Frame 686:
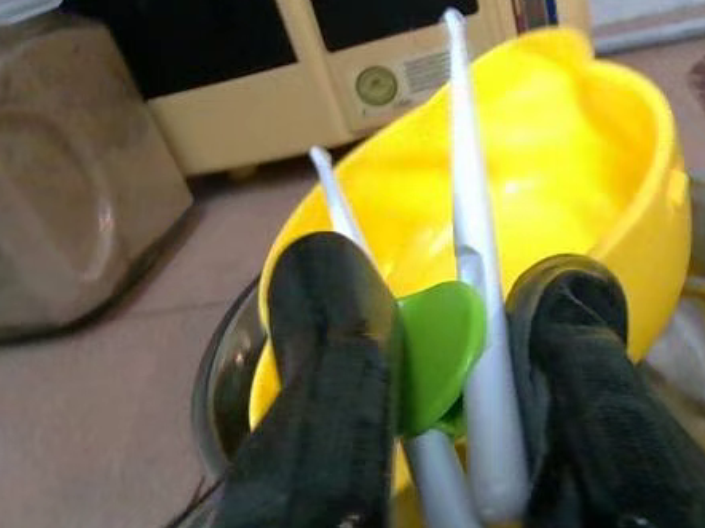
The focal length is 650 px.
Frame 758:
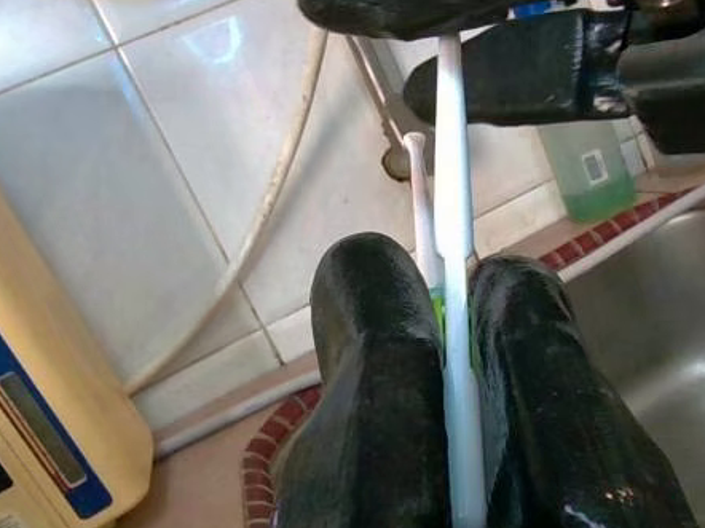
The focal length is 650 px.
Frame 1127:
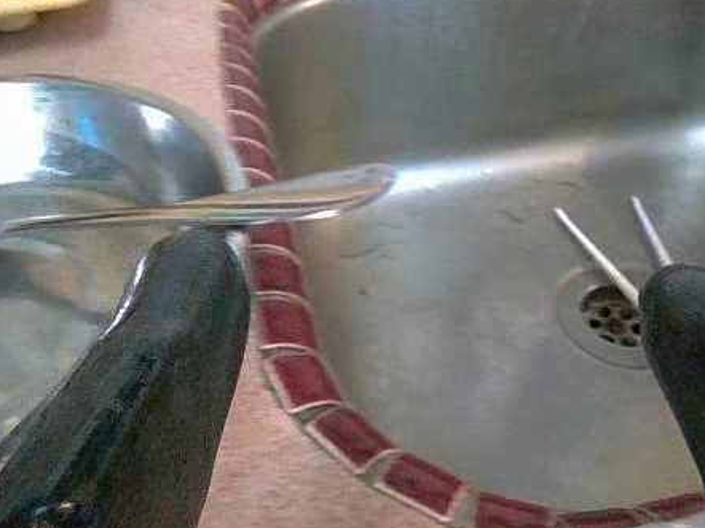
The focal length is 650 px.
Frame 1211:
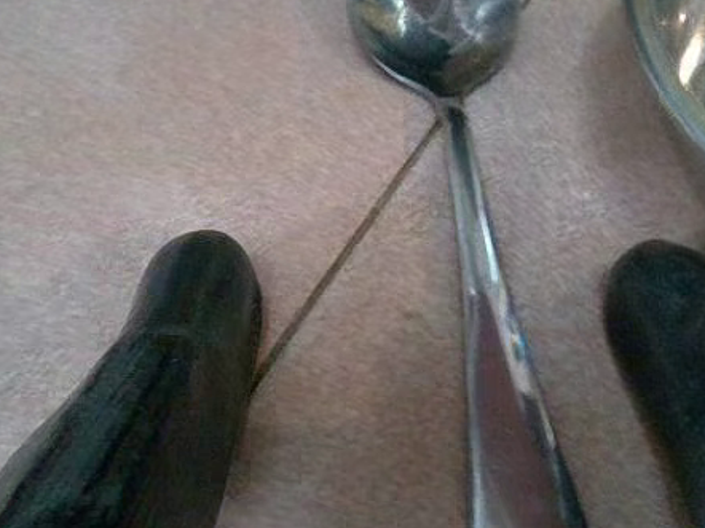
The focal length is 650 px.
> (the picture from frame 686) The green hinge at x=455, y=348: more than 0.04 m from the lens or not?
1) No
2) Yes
2) Yes
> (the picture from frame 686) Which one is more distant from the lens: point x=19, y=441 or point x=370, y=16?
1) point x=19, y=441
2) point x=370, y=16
2) point x=370, y=16
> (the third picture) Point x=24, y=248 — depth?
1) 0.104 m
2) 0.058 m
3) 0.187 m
3) 0.187 m
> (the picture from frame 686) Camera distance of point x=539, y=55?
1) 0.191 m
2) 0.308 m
1) 0.191 m
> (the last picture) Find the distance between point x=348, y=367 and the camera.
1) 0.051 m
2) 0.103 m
2) 0.103 m
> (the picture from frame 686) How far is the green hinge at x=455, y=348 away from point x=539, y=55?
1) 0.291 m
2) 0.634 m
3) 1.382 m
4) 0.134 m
4) 0.134 m
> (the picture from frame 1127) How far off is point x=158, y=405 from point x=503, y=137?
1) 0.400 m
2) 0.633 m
1) 0.400 m
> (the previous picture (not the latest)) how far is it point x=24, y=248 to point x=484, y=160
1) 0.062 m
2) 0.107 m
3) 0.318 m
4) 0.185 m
3) 0.318 m
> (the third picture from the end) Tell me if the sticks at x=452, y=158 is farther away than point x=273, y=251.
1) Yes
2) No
2) No
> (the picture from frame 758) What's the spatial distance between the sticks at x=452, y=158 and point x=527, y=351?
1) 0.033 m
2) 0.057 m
2) 0.057 m
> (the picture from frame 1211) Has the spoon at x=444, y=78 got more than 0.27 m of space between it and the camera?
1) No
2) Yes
1) No
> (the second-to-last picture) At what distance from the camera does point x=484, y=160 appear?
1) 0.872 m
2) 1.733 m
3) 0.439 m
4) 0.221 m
3) 0.439 m
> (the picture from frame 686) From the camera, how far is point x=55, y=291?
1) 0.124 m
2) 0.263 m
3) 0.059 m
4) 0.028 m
2) 0.263 m
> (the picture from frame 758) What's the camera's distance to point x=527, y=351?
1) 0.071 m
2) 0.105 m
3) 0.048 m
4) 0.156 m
1) 0.071 m
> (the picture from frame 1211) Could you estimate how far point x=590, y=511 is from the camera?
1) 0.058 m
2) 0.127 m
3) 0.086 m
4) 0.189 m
3) 0.086 m
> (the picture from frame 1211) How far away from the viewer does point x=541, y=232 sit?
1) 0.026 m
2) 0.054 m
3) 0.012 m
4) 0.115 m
4) 0.115 m
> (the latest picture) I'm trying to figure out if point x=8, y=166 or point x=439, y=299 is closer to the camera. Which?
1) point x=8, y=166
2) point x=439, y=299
2) point x=439, y=299
